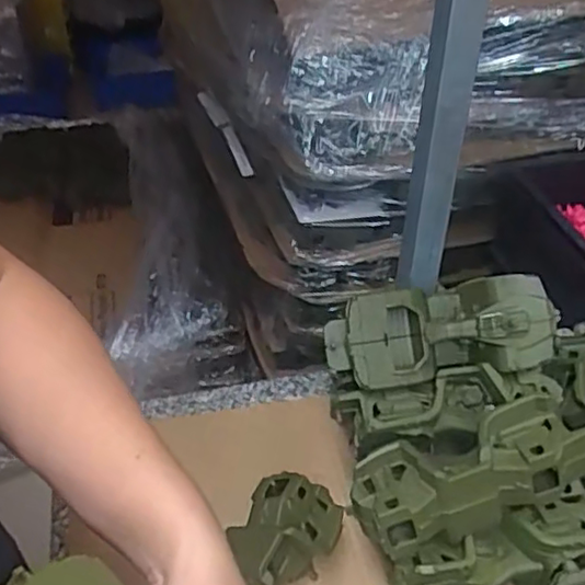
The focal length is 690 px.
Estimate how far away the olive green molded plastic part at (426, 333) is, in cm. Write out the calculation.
Edges: (324, 350), (559, 317)
Real size ≈ 19.9 cm
Apparent size = √((559 - 324)² + (350 - 317)²) = 237 px
Depth = focal length · real size / apparent size = 690 · 19.9 / 237 = 57.9 cm
